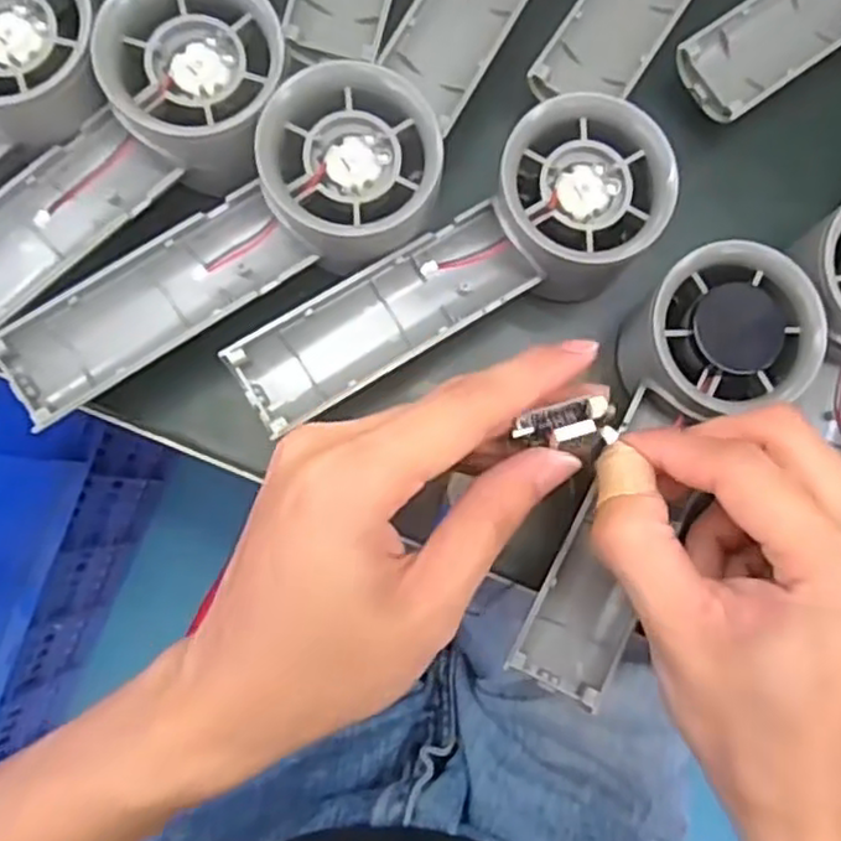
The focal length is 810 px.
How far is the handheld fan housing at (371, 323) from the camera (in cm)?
27.1
